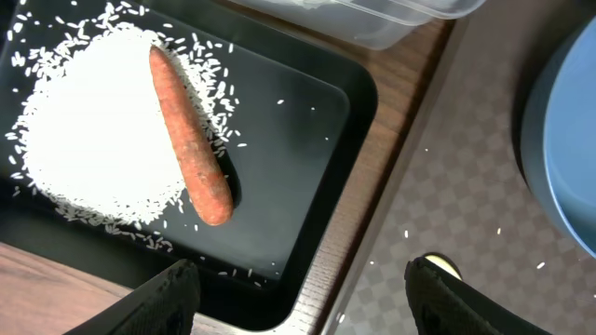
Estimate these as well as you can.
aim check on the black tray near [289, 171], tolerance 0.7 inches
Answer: no
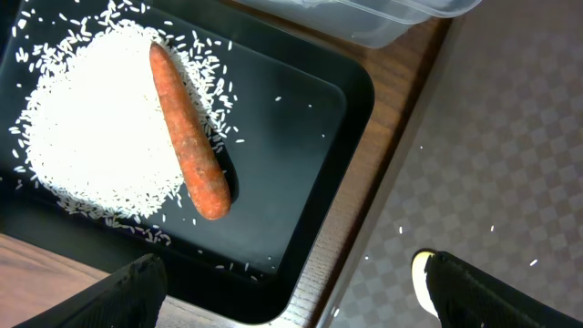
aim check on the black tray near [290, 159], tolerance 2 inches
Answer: yes
